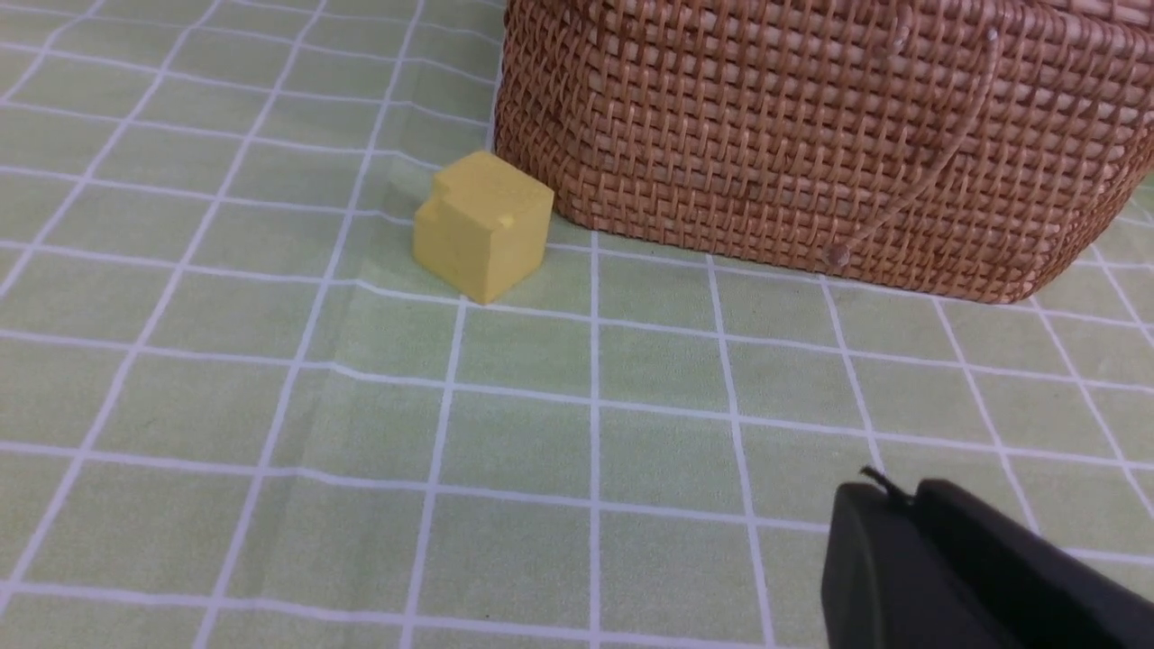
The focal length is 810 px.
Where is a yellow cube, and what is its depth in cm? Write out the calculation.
Position in the image: (483, 225)
Opposite edges: (448, 284), (517, 169)
Span in the image = sqrt((517 - 448)**2 + (284 - 169)**2) = 134 px
Physical span ~ 5.0 cm
Distance = focal length * physical span / span in the image = 810 * 5.0 / 134 = 30.2 cm
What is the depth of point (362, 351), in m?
0.277
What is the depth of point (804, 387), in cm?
30.1
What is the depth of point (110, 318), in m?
0.267
